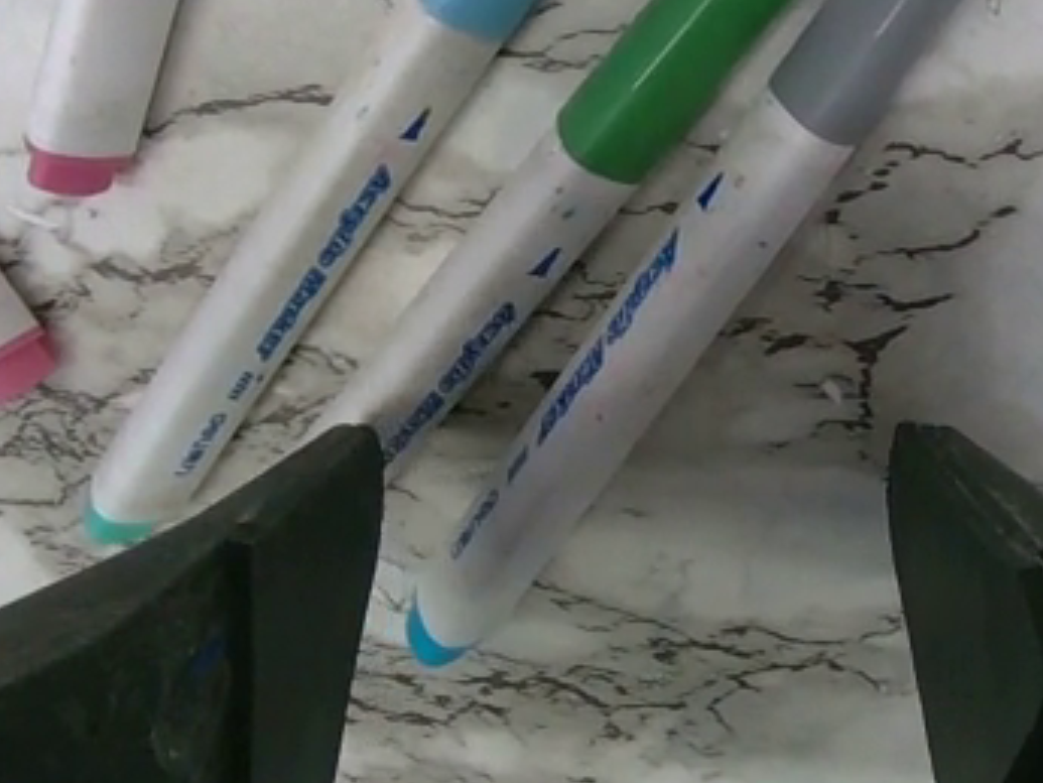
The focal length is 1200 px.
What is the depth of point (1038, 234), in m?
0.142
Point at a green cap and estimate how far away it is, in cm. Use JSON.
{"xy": [654, 86], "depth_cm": 13.5}
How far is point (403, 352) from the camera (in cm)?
15.5
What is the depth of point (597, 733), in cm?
17.7
